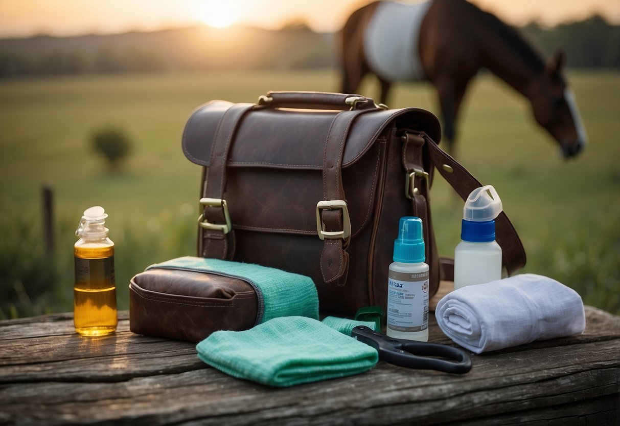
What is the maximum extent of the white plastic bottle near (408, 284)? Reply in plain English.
Physically, the white plastic bottle near (408, 284) is about 12 centimeters in length.
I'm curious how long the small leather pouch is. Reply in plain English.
Measured end to end, the small leather pouch is approximately 18 centimeters.
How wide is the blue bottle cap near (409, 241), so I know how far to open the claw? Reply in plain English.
The breadth of the blue bottle cap near (409, 241) is about 3 centimeters.
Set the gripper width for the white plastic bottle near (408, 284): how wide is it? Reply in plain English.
The real width of the white plastic bottle near (408, 284) is roughly 4 centimeters.
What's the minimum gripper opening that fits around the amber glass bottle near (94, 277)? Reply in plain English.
The estimated width of the amber glass bottle near (94, 277) is 4 centimeters.
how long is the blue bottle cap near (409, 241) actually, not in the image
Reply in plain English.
The length of the blue bottle cap near (409, 241) is about 5 centimeters.
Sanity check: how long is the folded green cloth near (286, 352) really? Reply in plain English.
In real life, the folded green cloth near (286, 352) is about 16 centimeters long.
